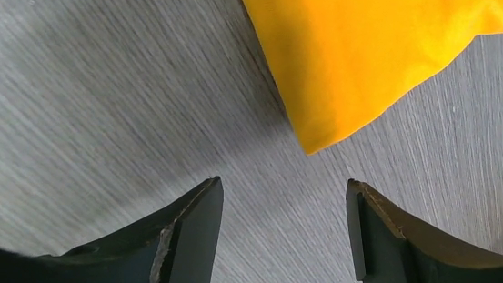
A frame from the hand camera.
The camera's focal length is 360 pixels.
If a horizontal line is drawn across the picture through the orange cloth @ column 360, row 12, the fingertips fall below it.
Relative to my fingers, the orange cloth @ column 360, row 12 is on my right.
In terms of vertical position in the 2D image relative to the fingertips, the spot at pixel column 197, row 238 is further down.
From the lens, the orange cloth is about 151 millimetres away.
